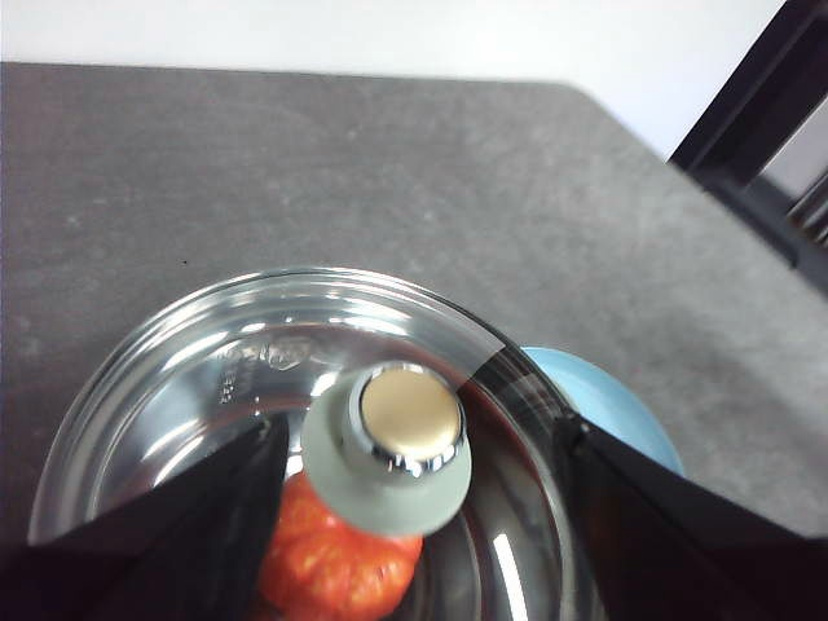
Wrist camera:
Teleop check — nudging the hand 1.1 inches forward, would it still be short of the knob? Yes.
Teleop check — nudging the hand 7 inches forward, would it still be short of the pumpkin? No.
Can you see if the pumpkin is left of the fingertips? Yes.
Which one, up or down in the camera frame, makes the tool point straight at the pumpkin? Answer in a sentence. To be aimed dead at the pumpkin, I should move in my camera view down.
